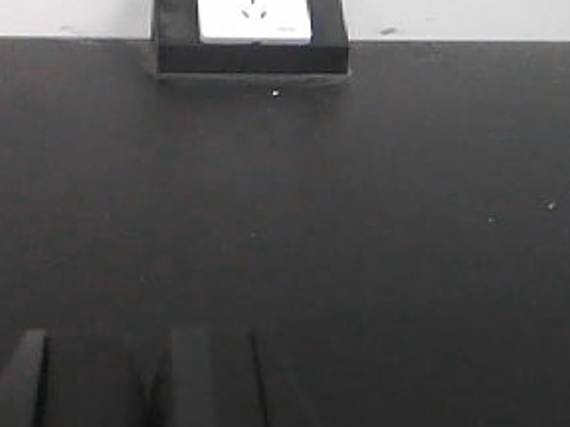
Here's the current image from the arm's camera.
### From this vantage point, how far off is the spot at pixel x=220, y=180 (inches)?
The spot at pixel x=220, y=180 sits about 22.2 in away.

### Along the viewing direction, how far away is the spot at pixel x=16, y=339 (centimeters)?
Roughly 40.7 cm.

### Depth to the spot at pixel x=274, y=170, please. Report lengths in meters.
Depth: 0.584 m.

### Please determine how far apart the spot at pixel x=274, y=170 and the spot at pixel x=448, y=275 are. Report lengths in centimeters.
It's about 13.5 cm.

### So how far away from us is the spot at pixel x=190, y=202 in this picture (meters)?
About 0.536 m from the camera.

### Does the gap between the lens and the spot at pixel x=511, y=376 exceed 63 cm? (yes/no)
no

